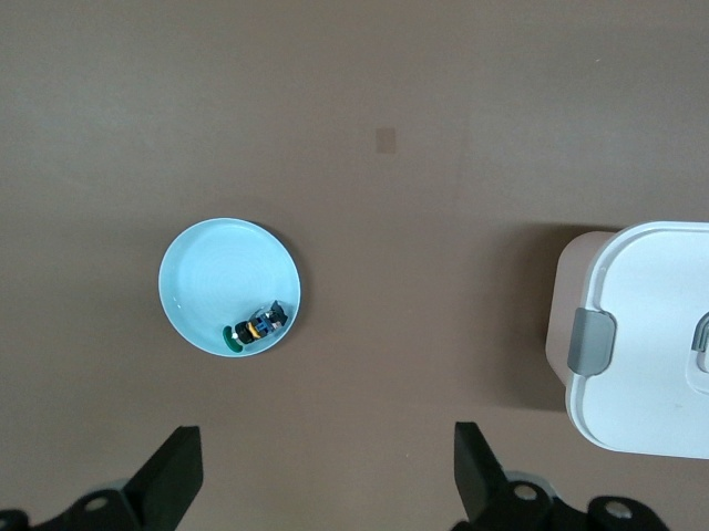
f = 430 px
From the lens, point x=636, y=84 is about 503 millimeters away.
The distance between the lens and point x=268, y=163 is 538 millimeters.
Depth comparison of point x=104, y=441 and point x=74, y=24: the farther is point x=104, y=441.
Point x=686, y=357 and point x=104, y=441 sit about 737 millimeters from each other.
